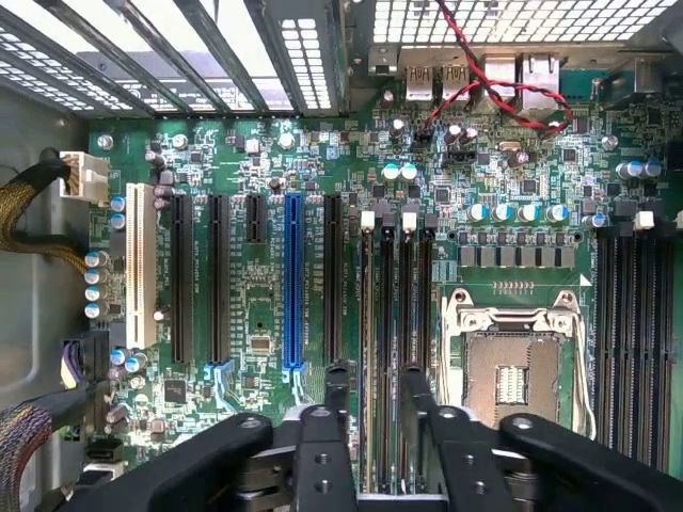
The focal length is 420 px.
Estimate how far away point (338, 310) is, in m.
0.222
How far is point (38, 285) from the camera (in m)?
0.204
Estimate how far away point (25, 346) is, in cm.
19.7
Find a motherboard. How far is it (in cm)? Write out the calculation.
Location: (267, 250)
Edges: (89, 304), (666, 271)
Apparent span = √((666 − 89)² + (304 − 271)²) = 578 px
Real span ≈ 30.6 cm
Depth = focal length × real span / apparent span = 420 × 30.6 / 578 = 22.2 cm
